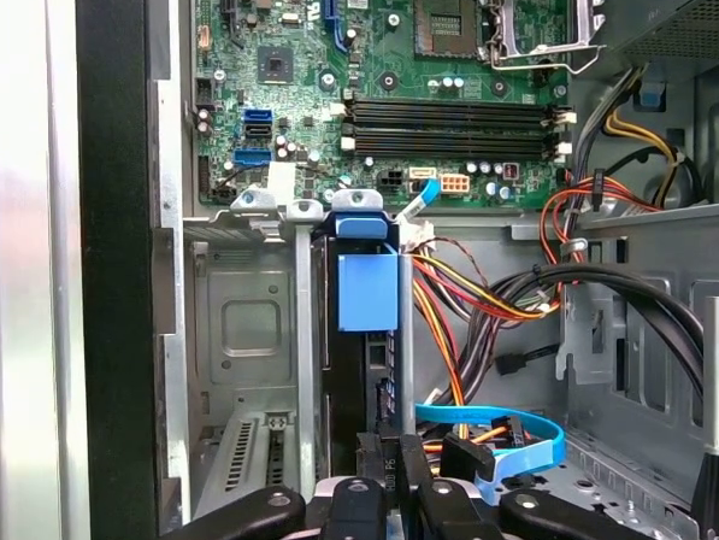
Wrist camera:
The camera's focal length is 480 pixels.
> Could you estimate how far pixel (100,313) is from the camera (m)?
0.136m
> Estimate, in the real 3D scene, the distance from pixel (100,313) to the point near (248,326). Measure in m.
0.177m
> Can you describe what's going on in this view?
An open computer case is seen from above, with a green motherboard at the top and metal bays and bundles of cables below it. Black gripper fingers reach in from the bottom edge, next to a connector and a blue ribbon-like strap.
> Estimate the extra distance from the camera to pixel (295,100) compared with pixel (119,475). Measure in m.
0.164m
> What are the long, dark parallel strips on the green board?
Memory (RAM) slots
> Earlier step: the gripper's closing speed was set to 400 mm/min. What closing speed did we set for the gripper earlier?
The gripper's closing speed was set to 400 mm/min.
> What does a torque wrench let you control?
How tightly a fastener is turned
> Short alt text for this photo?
Gripper inside an open desktop computer case
